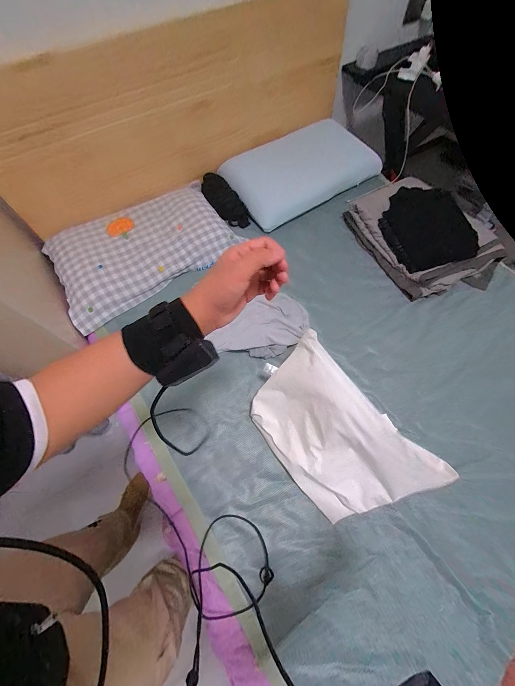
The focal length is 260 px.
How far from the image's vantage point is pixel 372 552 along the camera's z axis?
0.674 metres

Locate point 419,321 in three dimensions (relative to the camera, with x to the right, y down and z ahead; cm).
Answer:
(60.0, -8.0, 97.7)

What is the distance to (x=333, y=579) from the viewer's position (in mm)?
651

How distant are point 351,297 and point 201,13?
1020mm

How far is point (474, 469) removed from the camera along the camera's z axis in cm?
74.1

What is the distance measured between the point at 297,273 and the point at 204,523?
861mm

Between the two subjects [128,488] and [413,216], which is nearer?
[413,216]

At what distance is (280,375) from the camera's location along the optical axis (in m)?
0.722

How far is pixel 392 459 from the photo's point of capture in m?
0.560

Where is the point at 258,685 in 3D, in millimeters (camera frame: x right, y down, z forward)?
(1, 759, 582)

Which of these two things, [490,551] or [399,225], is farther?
[399,225]

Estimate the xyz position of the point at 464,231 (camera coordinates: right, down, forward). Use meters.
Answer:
(0.760, -0.412, 0.967)

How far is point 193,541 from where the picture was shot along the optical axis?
2.245 ft

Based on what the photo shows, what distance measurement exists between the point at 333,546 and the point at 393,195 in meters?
1.255

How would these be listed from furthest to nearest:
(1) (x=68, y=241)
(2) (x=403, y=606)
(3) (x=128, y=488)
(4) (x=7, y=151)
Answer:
(3) (x=128, y=488) > (1) (x=68, y=241) > (4) (x=7, y=151) > (2) (x=403, y=606)

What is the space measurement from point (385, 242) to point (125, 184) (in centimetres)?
112.0

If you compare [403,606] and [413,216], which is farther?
[413,216]

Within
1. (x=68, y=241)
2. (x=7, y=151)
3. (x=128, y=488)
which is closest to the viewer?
(x=7, y=151)

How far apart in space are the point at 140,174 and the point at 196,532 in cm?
132.5

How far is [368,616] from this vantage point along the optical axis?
61.5 cm

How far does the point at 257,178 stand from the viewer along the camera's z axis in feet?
4.011

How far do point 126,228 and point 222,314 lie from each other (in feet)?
3.229

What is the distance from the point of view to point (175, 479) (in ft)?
2.467
